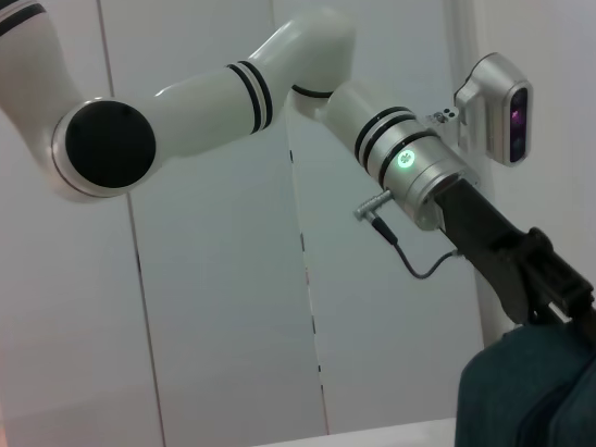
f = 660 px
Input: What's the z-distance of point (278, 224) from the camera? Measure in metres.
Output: 1.602 metres
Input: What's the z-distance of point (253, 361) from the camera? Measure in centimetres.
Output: 161.8 centimetres
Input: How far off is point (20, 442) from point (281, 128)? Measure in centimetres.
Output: 99.0 centimetres
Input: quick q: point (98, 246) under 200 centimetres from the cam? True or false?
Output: true
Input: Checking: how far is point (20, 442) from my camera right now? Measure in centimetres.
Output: 162.2 centimetres
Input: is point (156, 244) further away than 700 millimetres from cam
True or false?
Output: true
